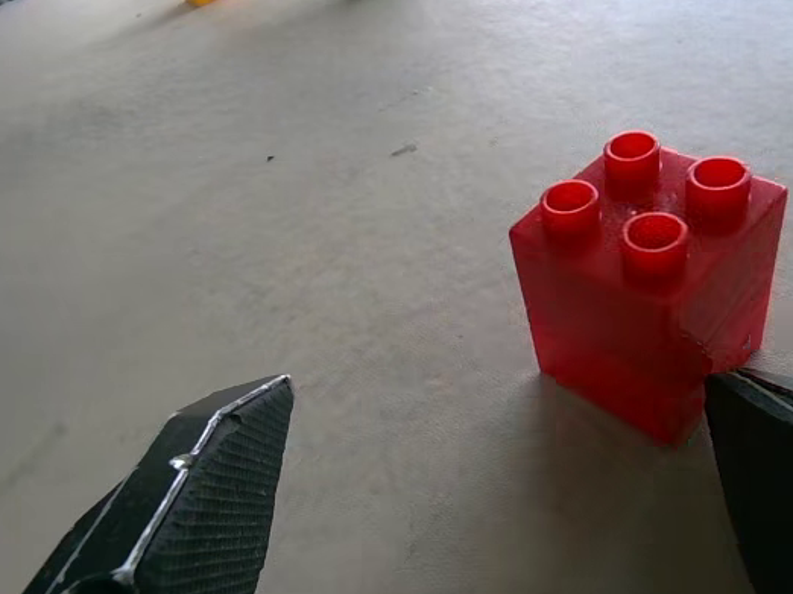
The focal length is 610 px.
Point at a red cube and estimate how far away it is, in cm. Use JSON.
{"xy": [650, 283], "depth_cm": 8.7}
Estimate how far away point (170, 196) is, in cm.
21.8
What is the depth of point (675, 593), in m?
0.09
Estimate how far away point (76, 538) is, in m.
0.06
